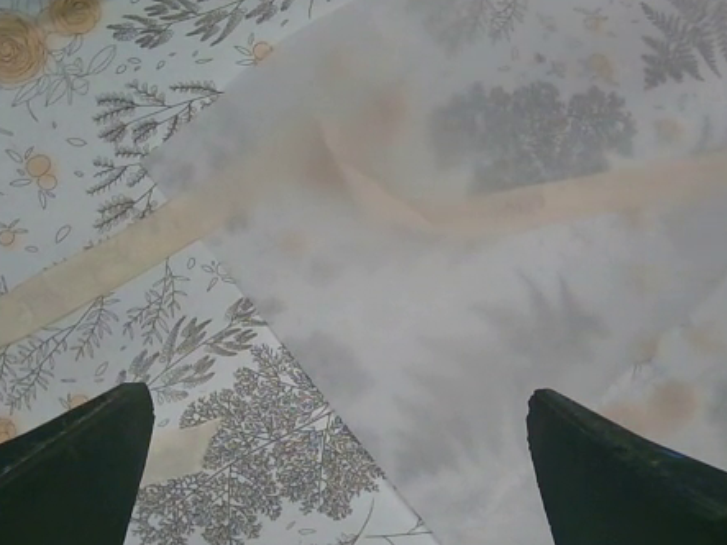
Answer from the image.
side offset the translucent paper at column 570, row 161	Right 13.6 cm
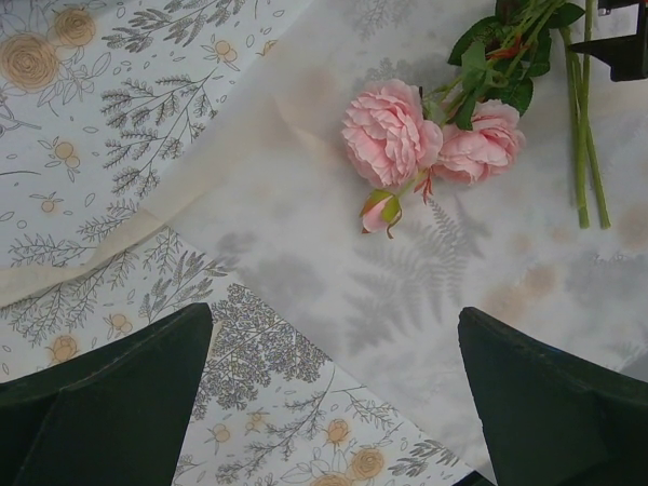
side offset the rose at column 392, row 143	Right 3.7 cm
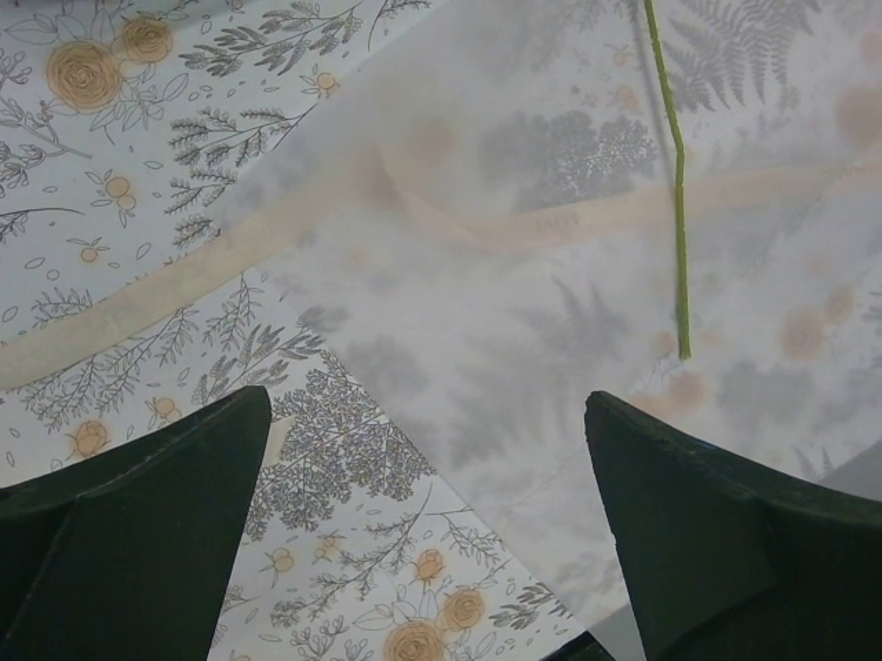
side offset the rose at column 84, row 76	Left 19.8 cm
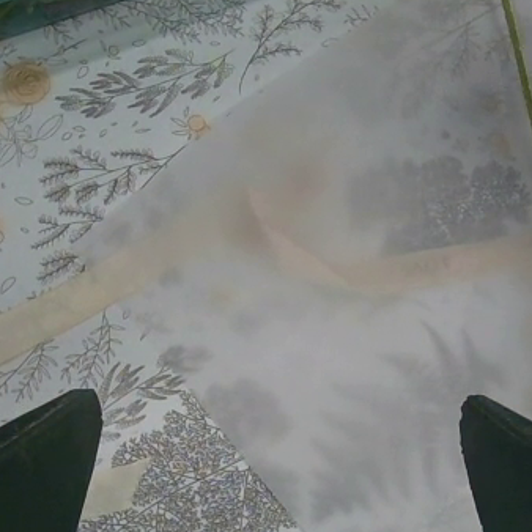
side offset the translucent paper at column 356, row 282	Right 4.7 cm
